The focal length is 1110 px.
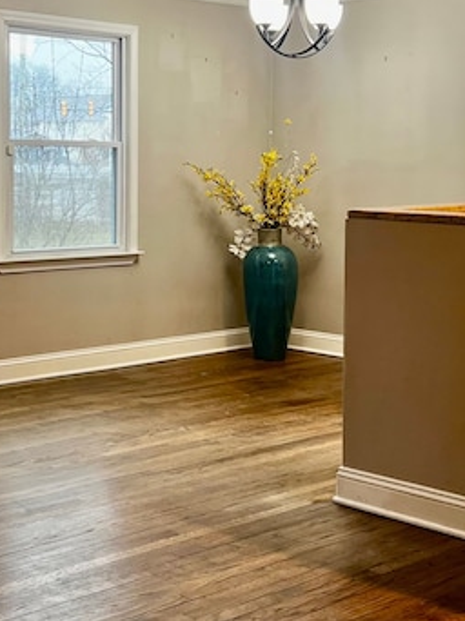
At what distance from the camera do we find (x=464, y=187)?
673 cm

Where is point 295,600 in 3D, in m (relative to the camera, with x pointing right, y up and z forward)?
(0.19, -0.87, 3.44)

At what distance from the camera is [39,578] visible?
3560mm

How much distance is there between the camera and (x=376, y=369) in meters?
4.36

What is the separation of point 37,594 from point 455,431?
1623 mm

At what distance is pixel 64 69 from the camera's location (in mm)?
6629

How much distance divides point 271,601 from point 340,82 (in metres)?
4.61

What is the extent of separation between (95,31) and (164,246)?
1.47 metres

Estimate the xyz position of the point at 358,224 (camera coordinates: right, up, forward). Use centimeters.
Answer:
(50, 34, 438)

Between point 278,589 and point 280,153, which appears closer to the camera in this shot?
point 278,589

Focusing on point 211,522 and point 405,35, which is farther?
point 405,35

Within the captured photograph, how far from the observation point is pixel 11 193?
6.42 meters

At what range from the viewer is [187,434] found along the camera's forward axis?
17.7 feet

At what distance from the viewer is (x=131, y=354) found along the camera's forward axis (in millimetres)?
7158

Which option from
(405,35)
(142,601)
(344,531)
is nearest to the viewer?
(142,601)

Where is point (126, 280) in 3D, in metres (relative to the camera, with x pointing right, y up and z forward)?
(-0.68, 0.20, 7.08)

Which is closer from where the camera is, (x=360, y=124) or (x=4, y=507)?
(x=4, y=507)

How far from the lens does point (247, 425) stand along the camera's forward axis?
5606 millimetres

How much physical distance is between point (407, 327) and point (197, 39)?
12.0 ft

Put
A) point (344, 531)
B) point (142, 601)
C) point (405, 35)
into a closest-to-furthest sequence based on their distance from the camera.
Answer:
point (142, 601) → point (344, 531) → point (405, 35)

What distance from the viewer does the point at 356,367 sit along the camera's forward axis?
14.5ft

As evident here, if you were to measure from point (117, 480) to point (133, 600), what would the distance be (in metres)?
1.24

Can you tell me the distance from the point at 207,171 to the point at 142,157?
548 mm
